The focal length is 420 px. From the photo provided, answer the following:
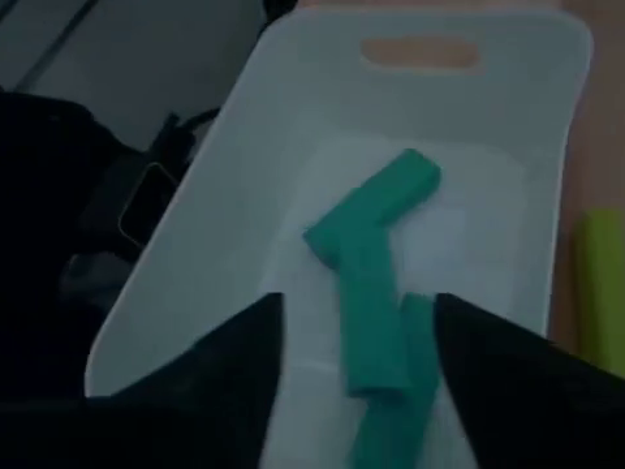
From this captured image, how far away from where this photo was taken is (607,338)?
15.9 cm

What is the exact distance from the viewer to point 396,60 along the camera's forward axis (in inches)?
8.16

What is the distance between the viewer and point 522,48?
17.5cm

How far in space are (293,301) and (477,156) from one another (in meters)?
0.126

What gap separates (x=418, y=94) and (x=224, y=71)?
63.00 inches

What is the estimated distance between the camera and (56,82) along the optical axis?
1.931 meters

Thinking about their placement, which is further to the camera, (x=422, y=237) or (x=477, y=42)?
(x=422, y=237)

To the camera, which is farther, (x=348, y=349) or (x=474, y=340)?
(x=348, y=349)

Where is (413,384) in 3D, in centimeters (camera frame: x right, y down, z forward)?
(4.1, 6.1, 17.0)

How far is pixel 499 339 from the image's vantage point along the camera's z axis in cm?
7.6

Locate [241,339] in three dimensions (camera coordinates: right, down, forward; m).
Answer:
(-0.013, 0.019, 0.076)

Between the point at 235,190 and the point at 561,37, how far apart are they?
0.149 metres

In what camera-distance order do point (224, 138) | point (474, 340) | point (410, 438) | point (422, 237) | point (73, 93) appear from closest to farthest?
point (474, 340) → point (410, 438) → point (224, 138) → point (422, 237) → point (73, 93)

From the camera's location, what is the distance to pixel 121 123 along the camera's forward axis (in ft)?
5.472

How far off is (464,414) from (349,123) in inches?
7.41

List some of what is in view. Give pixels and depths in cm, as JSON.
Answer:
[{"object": "yellow-green block", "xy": [607, 293], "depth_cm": 16.6}]

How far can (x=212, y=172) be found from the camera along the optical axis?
17.9 cm

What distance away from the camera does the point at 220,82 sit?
162.8cm
